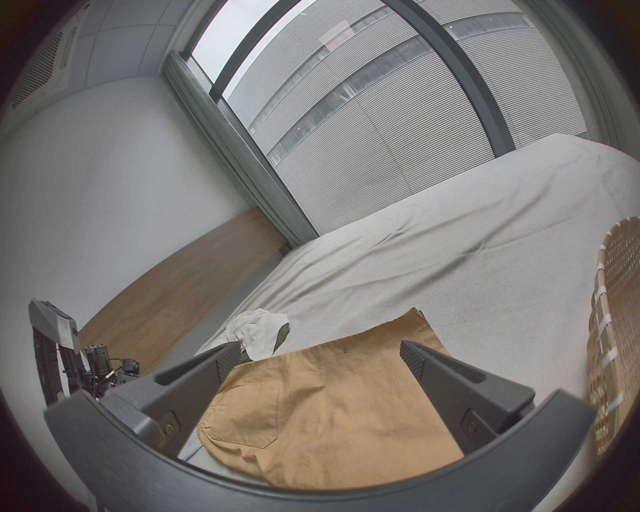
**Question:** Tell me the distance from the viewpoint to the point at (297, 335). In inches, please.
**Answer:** Roughly 16.1 inches.

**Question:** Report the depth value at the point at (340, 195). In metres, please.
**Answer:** Roughly 1.136 metres.

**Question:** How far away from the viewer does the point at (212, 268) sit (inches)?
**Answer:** Roughly 37.3 inches.

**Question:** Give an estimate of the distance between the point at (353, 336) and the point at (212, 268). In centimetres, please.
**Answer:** Roughly 98.0 centimetres.

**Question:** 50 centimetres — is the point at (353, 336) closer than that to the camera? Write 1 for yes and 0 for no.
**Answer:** 1

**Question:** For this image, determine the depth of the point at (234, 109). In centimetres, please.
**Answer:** Roughly 109.7 centimetres.

